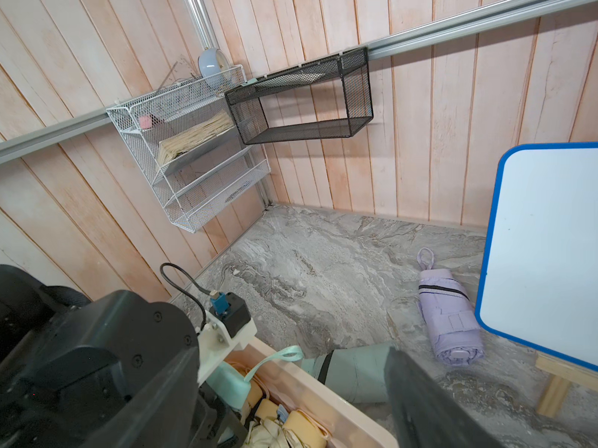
(1) What's the distance from my viewpoint to the spot at <571, 202>?
(1) 129 millimeters
(2) 261 millimeters
Solution: (2) 261 millimeters
(2) how far is the spot at <117, 18> from the spot at <571, 202> in real life
(1) 605 millimeters
(2) 913 millimeters
(3) 266 millimeters
(4) 401 millimeters
Solution: (2) 913 millimeters
(3) Please determine whether the spot at <331, 304> is closer to the camera than the spot at <195, 100>.
(1) Yes
(2) No
Solution: (1) Yes
(4) Which is closest to the camera between the spot at <552, 230> and the spot at <117, 18>?
(1) the spot at <552, 230>
(2) the spot at <117, 18>
Solution: (1) the spot at <552, 230>
